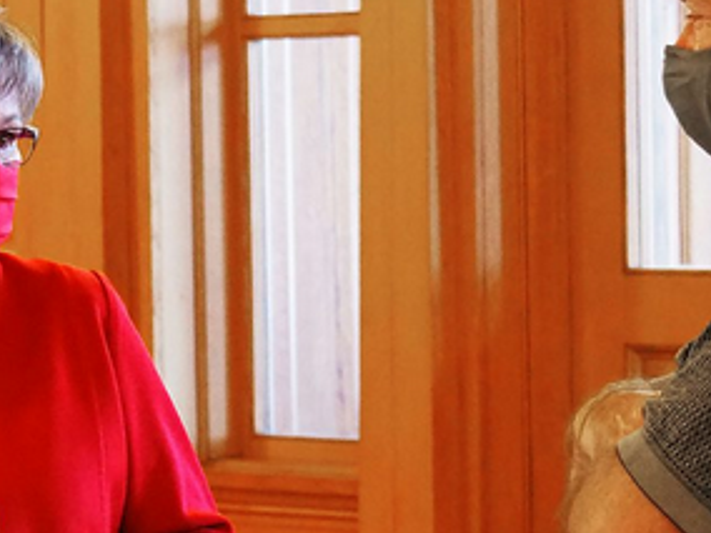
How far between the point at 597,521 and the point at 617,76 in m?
4.23

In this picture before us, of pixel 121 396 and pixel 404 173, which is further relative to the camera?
pixel 404 173

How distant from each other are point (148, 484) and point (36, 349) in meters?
0.23

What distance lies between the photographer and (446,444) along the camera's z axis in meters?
7.72

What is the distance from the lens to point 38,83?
164 inches

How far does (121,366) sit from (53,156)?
424 cm

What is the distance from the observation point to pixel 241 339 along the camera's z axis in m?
8.56

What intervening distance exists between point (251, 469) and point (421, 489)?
740mm

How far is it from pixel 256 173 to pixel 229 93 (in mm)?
175

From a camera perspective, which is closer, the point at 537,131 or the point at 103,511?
the point at 103,511

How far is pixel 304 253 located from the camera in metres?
8.42

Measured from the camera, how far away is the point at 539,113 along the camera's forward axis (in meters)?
7.76

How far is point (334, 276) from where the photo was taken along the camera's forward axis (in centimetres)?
836

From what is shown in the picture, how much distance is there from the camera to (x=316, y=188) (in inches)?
330

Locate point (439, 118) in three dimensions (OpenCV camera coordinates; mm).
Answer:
(155, -272, 7689)

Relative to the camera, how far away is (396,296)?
7797mm

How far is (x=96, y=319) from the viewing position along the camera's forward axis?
4254mm

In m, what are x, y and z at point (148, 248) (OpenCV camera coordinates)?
(-0.41, -0.04, 8.37)

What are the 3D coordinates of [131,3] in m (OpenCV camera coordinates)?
(-0.45, -0.53, 8.44)

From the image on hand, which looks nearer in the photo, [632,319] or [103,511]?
[103,511]

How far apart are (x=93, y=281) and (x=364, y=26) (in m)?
3.59
